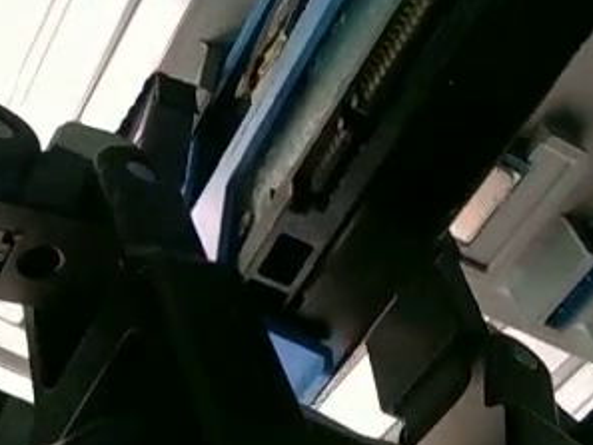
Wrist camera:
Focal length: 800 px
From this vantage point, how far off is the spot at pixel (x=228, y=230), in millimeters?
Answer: Around 127mm.
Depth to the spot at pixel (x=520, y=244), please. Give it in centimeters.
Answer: Around 28.2cm.
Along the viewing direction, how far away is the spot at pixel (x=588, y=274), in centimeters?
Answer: Around 27.2cm.
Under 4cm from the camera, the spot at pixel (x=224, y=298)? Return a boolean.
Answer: False
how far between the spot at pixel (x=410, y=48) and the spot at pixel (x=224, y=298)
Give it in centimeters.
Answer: Around 3.9cm.
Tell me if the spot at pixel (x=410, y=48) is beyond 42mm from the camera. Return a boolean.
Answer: True
